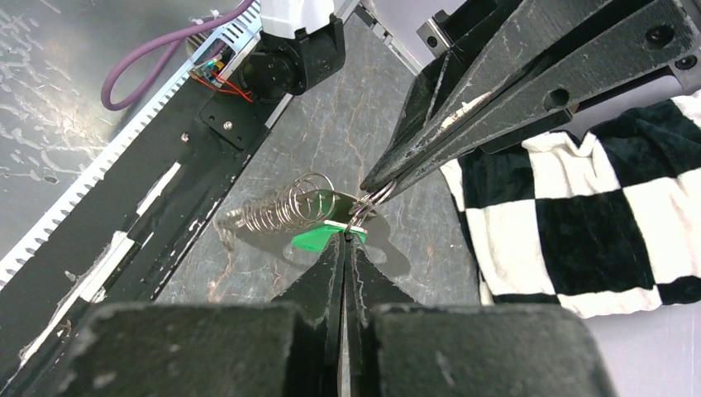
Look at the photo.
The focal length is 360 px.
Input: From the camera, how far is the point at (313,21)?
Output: 35.1 centimeters
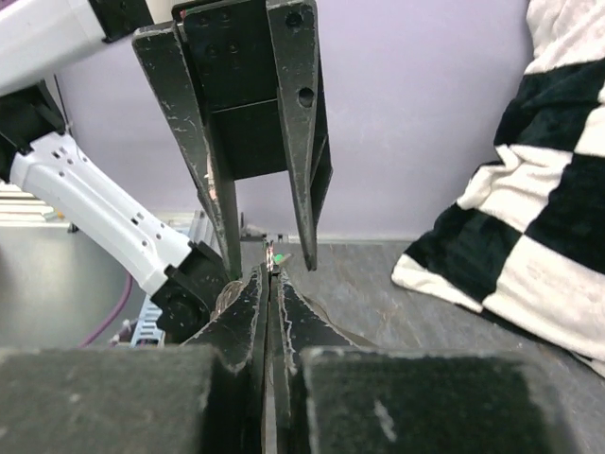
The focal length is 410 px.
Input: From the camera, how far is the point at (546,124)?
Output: 56.3 centimeters
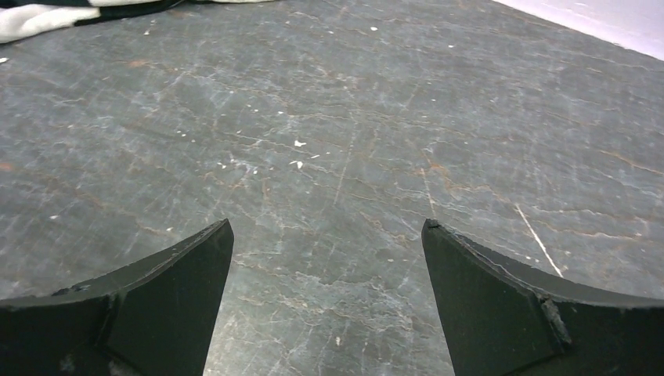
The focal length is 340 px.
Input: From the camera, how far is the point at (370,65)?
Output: 39.4 centimeters
